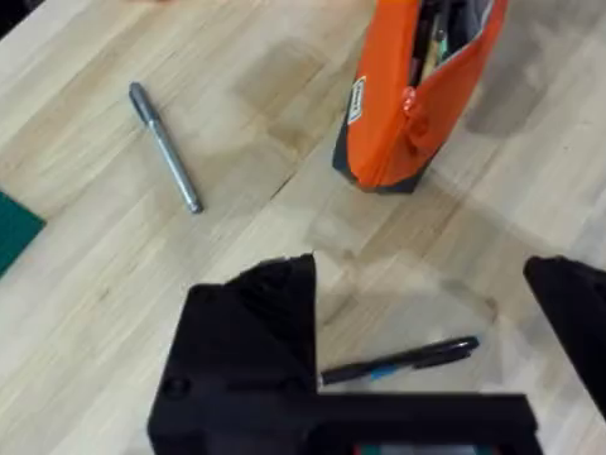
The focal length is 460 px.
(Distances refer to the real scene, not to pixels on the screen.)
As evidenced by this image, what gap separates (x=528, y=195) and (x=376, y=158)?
0.15 meters

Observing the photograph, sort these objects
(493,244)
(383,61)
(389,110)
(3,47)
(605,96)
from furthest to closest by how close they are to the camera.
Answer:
(3,47) > (605,96) > (493,244) > (383,61) > (389,110)

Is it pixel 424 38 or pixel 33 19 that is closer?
pixel 424 38

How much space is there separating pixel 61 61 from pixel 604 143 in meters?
0.52

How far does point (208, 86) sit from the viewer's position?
441mm

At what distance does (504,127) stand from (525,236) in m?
0.10

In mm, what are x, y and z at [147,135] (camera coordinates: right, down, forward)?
(-143, -84, 429)

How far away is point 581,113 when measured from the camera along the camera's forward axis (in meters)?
0.42

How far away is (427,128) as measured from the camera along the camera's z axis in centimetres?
33.9

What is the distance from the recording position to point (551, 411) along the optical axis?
35.2cm

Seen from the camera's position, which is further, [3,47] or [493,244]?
[3,47]

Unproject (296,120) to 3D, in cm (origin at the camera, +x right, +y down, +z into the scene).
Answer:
(-0.6, -9.9, 42.8)

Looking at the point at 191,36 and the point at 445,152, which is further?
the point at 191,36

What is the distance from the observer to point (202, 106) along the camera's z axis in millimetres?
436

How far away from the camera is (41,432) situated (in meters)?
0.36

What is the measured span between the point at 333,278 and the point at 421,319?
0.259 ft

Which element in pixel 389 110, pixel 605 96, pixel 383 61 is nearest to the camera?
pixel 389 110

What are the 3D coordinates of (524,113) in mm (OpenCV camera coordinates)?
(206, -106, 423)

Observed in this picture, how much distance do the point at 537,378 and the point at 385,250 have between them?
15.7 centimetres

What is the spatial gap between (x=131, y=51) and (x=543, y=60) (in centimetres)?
39.9

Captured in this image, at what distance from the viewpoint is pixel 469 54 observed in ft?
1.09

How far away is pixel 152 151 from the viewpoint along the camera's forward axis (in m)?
0.42

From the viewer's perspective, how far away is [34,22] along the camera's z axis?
1.537 ft
